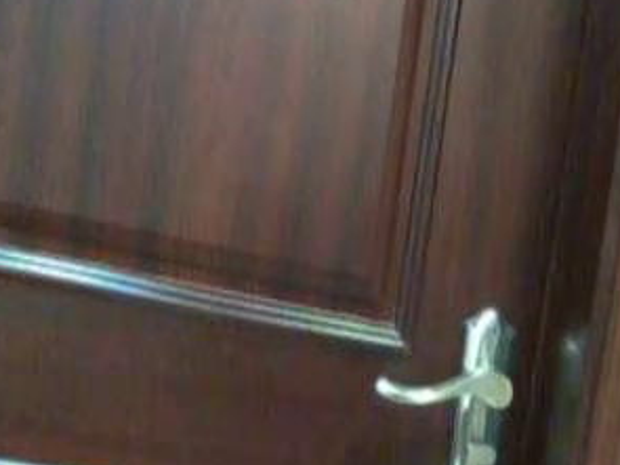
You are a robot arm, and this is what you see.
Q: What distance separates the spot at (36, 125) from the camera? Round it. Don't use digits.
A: twenty-two inches
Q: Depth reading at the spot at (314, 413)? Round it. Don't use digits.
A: twenty-two inches
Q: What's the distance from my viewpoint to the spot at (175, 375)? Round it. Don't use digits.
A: twenty-two inches
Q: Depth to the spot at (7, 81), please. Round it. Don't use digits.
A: twenty-two inches
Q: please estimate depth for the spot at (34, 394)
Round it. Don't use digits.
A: twenty-two inches
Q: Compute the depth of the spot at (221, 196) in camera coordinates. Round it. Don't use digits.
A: twenty-two inches
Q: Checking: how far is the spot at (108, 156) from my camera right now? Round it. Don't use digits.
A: twenty-two inches
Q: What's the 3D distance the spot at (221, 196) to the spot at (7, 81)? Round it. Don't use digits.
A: seven inches
